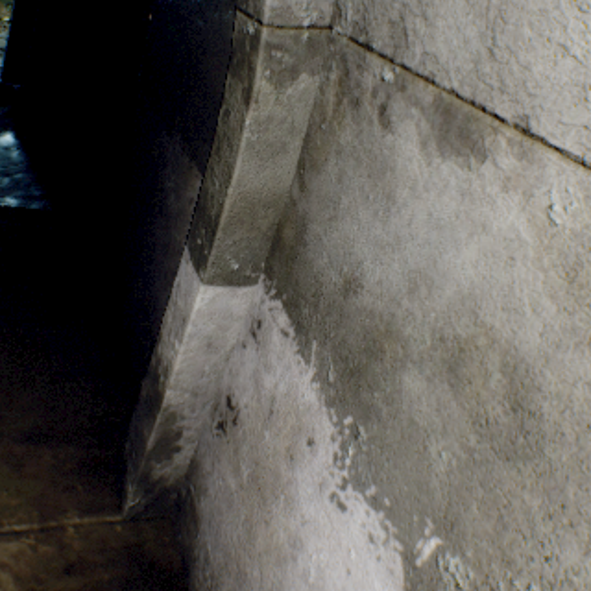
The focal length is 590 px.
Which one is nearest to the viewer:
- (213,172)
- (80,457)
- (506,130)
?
(506,130)

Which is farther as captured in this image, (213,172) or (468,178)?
(213,172)

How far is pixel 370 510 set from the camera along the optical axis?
1.64 m

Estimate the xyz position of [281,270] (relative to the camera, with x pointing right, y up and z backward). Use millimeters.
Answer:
(-51, 99, -2082)

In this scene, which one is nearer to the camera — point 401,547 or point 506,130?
point 506,130

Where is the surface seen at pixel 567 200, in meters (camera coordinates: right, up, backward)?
(0.49, 0.18, -1.07)

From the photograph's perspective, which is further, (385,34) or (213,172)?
(213,172)

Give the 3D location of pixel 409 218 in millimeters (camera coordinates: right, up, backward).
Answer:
(282, 200, -1481)

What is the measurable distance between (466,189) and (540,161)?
8.2 inches

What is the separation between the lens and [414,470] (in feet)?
4.91

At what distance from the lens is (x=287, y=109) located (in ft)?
6.06

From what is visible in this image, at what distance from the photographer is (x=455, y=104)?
4.23ft

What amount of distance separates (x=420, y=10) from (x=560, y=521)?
1.10 meters

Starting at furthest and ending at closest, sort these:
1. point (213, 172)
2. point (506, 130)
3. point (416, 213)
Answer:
point (213, 172) > point (416, 213) > point (506, 130)

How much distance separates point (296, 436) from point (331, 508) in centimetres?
25

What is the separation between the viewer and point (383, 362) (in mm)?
1595

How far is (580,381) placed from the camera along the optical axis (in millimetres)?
1099

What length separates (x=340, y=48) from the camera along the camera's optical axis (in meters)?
1.69

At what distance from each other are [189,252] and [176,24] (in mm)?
1730

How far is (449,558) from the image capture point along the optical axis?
55.2 inches

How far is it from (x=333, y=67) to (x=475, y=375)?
995mm

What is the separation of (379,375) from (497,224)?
0.55m

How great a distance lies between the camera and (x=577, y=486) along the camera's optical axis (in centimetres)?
113
